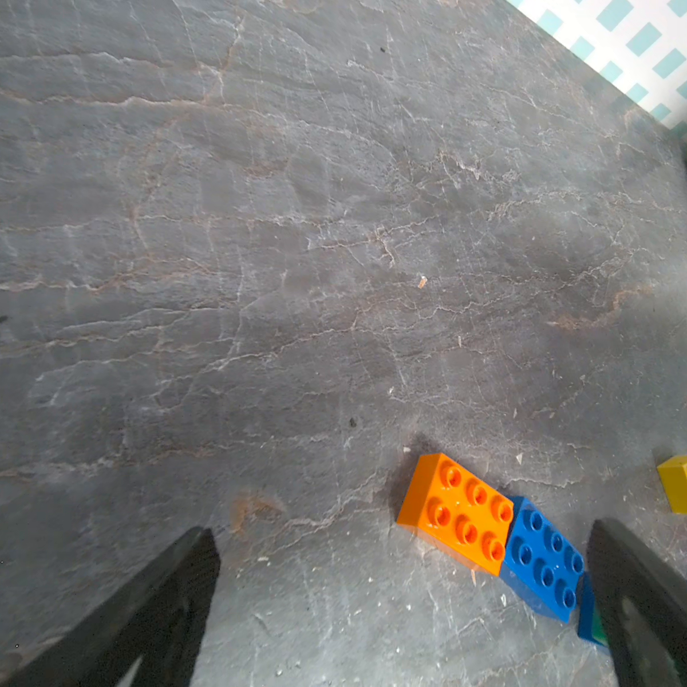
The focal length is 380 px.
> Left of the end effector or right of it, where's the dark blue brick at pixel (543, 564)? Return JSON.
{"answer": "right"}
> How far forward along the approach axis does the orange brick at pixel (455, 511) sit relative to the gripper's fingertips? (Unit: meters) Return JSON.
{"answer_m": 0.057}
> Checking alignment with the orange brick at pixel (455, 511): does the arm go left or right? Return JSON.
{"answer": "right"}
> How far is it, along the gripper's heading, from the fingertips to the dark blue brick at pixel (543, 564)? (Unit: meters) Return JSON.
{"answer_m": 0.057}
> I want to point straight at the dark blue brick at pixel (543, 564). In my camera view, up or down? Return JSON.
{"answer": "down"}
